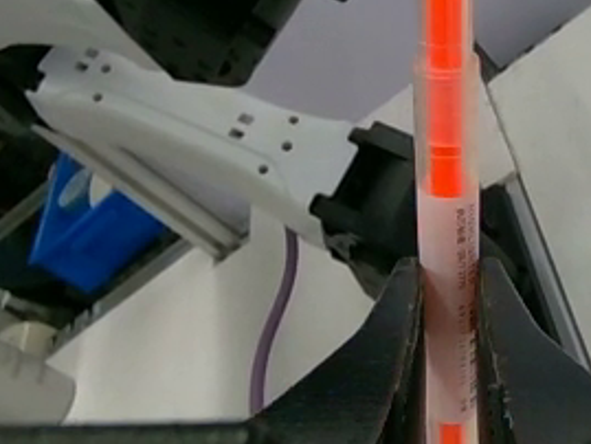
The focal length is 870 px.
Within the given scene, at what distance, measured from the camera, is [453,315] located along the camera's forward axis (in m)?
0.14

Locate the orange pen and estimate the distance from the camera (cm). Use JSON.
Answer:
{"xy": [444, 80], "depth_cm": 12.1}

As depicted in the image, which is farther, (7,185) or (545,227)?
(7,185)

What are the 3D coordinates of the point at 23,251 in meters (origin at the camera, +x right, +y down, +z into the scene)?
(-0.444, 0.046, 1.552)

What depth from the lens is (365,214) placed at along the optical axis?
0.47 m

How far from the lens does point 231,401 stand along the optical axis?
2.332ft

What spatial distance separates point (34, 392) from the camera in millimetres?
871

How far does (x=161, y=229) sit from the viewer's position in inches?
43.00

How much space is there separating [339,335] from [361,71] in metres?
0.25

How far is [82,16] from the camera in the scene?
394 millimetres

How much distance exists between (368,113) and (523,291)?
12.56 inches

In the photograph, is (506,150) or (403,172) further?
(506,150)

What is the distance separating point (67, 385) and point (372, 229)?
0.54m

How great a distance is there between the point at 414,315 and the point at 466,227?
0.077 feet

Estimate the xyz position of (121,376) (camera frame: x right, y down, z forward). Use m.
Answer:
(-0.157, 0.143, 0.861)

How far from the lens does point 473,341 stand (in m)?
0.14

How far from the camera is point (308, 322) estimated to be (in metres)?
0.70

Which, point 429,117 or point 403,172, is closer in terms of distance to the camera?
point 429,117
